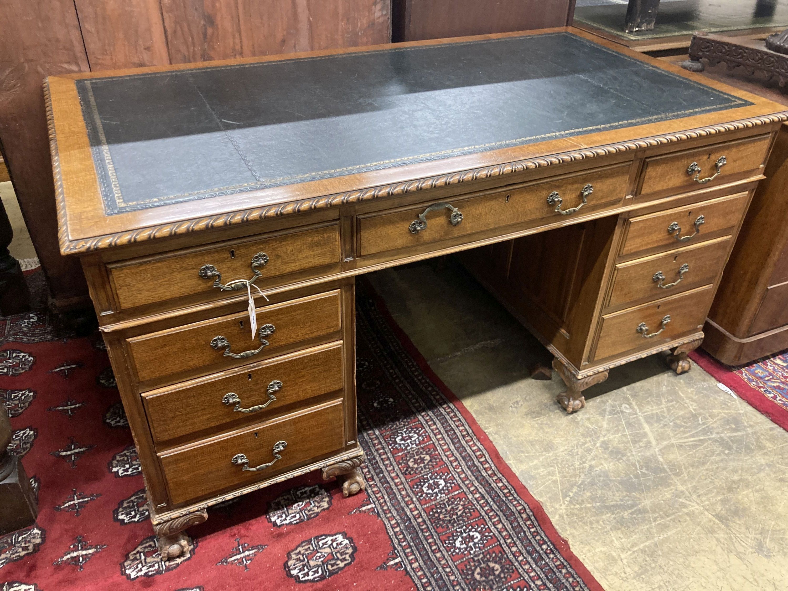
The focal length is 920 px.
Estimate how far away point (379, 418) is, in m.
2.256
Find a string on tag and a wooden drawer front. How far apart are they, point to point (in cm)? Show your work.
String on tag: at (252, 307), depth ≈ 161.1 cm
Wooden drawer front: at (492, 210), depth ≈ 174.9 cm
Offset across the image ≈ 47.2 cm
Depth offset = 174.9 − 161.1 = 13.8 cm
Straight-line distance = √(offset across the image² + depth offset²) = √(47.2² + 13.8²) = 49.2 cm
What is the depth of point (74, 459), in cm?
209.4
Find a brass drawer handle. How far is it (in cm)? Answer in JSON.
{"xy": [236, 282], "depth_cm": 159.3}
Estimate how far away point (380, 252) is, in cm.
169.5
